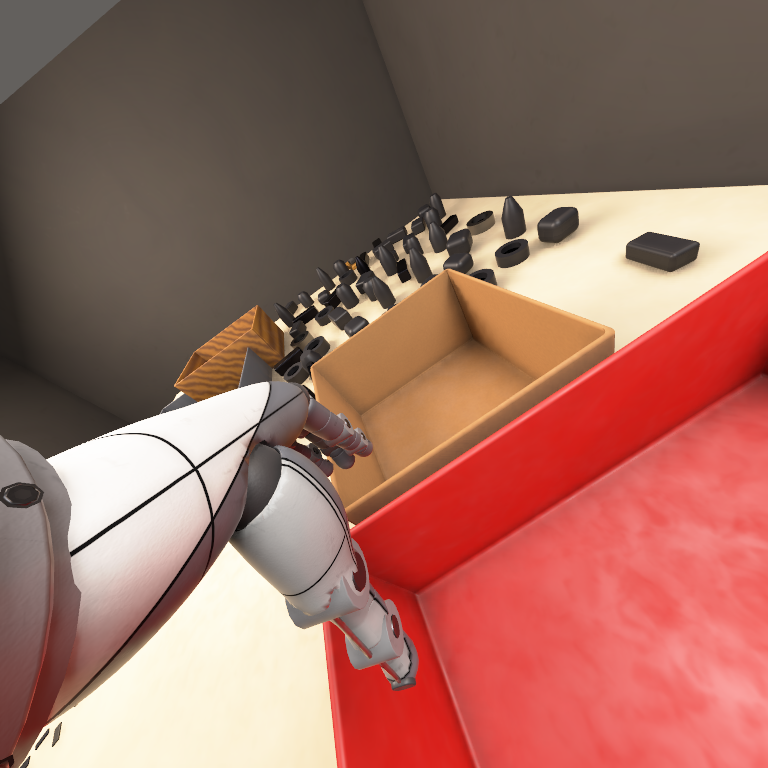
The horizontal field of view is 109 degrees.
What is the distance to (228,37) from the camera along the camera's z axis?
1473 millimetres

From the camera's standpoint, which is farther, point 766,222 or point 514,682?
point 766,222

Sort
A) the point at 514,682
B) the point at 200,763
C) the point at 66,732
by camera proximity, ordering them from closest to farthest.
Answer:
the point at 514,682 < the point at 200,763 < the point at 66,732

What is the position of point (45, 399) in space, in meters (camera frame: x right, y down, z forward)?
(-2.426, 0.111, 1.951)

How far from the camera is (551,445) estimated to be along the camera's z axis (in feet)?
0.933

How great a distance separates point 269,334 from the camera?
4.105 ft

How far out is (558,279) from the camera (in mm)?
672

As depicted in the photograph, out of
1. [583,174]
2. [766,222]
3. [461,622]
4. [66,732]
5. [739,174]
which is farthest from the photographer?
[583,174]

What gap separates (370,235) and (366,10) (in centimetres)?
114.2

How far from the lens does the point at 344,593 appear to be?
0.088m

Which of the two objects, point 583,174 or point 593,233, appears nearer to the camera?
point 593,233

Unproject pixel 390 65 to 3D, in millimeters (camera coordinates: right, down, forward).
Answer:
(40, -1963, 1677)

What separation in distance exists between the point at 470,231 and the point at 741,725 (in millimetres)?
1235

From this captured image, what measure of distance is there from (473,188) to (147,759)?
2.405 metres

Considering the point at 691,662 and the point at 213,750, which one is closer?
the point at 691,662

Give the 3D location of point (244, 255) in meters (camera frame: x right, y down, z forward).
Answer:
(-1.029, -0.948, 2.008)

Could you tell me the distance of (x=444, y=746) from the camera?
24.7 centimetres

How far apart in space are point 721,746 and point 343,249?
247.4cm

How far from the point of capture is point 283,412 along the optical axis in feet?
0.335

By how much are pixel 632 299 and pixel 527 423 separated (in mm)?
494

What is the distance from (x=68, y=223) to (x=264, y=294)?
3.686 feet

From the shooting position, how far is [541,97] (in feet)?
3.407

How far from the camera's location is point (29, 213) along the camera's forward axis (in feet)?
5.196
